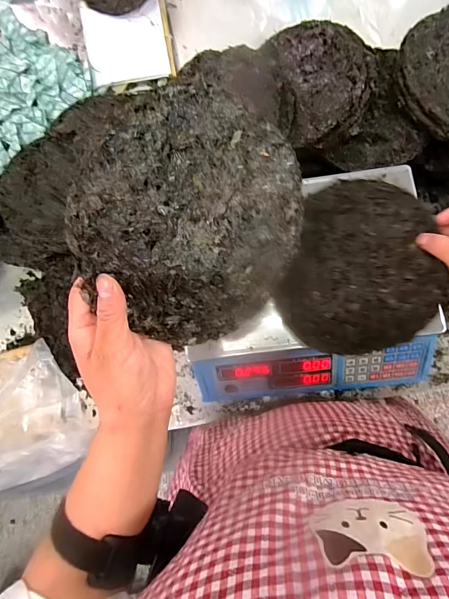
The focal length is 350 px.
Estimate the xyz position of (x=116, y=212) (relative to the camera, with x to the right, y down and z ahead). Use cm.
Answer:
(-7.3, -6.0, 23.7)

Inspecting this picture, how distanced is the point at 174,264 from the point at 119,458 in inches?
5.65

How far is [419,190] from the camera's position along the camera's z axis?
0.625 metres

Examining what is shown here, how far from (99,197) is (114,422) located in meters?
0.154

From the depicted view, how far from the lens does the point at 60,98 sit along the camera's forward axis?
0.679 meters

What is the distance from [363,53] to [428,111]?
134 millimetres

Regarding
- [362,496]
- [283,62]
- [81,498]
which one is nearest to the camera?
[362,496]

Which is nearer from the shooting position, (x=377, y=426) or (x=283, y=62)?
(x=377, y=426)

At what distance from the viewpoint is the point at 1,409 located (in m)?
0.515

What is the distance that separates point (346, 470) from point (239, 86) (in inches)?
20.02

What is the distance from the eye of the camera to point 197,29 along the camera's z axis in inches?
27.34

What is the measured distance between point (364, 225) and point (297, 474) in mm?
265

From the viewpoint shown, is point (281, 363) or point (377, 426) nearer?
point (377, 426)

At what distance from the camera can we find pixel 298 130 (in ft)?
1.656

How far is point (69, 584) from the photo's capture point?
26.5 centimetres

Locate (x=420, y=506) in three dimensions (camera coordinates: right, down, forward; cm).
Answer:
(12.9, 13.4, 23.3)

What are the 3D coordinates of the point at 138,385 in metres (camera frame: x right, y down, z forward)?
(-0.058, 0.058, 0.249)

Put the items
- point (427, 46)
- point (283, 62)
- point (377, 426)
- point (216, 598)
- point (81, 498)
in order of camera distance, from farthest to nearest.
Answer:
point (283, 62) > point (427, 46) > point (377, 426) > point (81, 498) > point (216, 598)

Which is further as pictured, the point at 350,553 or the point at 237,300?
the point at 237,300

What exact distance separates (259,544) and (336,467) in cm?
9.7

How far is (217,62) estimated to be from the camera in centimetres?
51.6

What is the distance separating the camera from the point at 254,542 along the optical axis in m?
0.216

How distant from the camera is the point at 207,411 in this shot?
0.647 m
